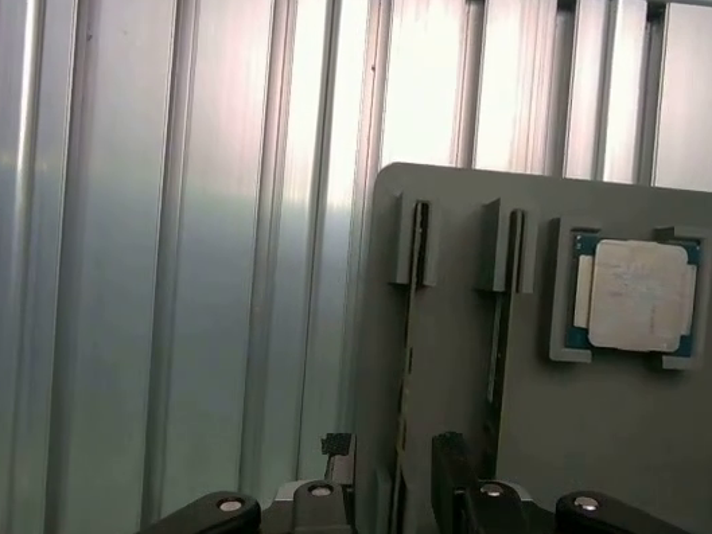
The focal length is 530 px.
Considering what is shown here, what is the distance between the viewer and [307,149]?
225 millimetres

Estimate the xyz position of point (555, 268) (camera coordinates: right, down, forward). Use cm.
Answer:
(8.0, 0.1, 21.0)

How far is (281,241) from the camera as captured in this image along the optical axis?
22.4cm

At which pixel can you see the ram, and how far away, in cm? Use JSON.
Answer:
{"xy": [404, 350], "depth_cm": 21.2}

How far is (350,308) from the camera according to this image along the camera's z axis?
224 mm

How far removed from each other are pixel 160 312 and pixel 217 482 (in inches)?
2.95

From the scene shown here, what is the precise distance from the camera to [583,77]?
230mm

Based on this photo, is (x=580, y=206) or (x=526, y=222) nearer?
(x=526, y=222)

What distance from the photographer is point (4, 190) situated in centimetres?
22.1

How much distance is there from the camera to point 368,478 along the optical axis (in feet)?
0.708

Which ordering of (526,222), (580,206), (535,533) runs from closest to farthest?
(535,533) → (526,222) → (580,206)

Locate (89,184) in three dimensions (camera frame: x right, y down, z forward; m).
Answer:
(-0.110, -0.034, 0.222)

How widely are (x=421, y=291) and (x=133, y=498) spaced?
0.148 metres

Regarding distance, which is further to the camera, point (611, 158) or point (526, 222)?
point (611, 158)

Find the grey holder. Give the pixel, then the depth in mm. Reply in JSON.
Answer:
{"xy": [465, 405], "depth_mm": 215}

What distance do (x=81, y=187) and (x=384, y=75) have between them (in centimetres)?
13.5

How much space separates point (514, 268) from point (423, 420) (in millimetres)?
73

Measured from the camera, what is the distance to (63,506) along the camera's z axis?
218 mm

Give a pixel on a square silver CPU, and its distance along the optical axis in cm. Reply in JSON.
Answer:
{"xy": [634, 292], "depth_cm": 20.6}

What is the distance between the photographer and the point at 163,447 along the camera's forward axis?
220 millimetres
